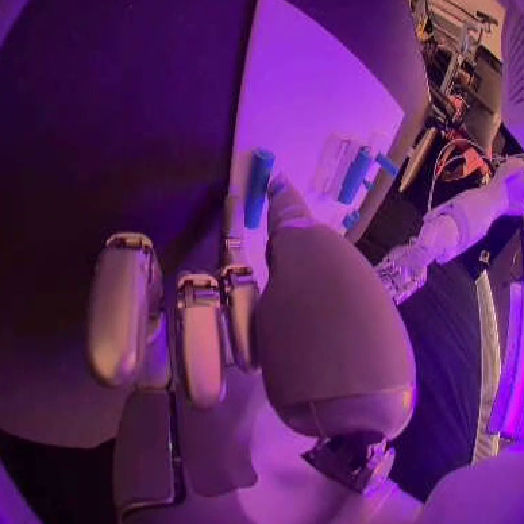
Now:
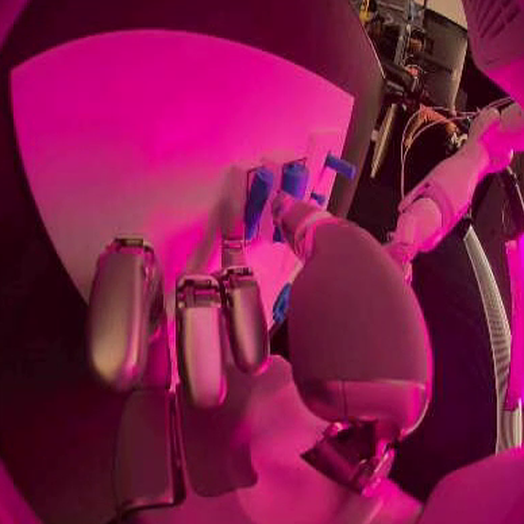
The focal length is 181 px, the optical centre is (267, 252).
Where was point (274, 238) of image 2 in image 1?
[339, 198]
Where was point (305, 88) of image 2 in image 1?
[378, 97]
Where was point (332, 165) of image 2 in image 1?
[381, 162]
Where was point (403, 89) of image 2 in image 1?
[445, 117]
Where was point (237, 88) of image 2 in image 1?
[347, 83]
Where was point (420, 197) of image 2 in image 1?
[444, 214]
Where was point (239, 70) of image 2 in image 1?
[351, 73]
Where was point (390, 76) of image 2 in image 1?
[435, 101]
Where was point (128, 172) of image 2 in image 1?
[290, 104]
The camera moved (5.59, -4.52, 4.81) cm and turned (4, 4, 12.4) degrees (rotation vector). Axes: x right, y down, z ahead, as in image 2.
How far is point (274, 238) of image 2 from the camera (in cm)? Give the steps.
In image 1: (339, 198)
Lens distortion: too large to triangulate
Estimated depth ≈ 17.7 cm
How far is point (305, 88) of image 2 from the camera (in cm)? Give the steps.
In image 1: (378, 97)
Lens distortion: too large to triangulate
Estimated depth ≈ 14.7 cm
